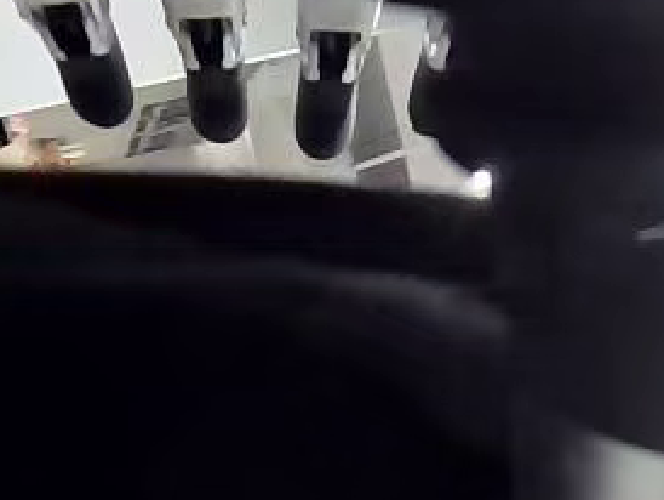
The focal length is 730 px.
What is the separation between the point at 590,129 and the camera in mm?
53

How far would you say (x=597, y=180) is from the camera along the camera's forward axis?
2.16 inches

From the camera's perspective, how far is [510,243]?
62 millimetres

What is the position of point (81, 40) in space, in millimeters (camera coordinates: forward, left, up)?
(137, 47, 39)

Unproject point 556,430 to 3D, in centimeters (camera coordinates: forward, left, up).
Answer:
(6.8, -2.1, -1.7)

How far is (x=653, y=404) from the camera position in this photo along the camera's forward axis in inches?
2.41

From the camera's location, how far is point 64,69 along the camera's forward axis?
0.494 ft

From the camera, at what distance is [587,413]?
6.5 centimetres

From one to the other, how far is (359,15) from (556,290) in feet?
0.427

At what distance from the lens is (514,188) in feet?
0.194

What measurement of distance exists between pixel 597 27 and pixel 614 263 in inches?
0.72

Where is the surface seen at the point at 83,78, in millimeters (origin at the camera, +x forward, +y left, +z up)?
(160, 55, 37)

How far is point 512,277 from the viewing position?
0.064 metres

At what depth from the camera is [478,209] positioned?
5.00 inches

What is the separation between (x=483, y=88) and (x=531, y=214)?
0.011 metres
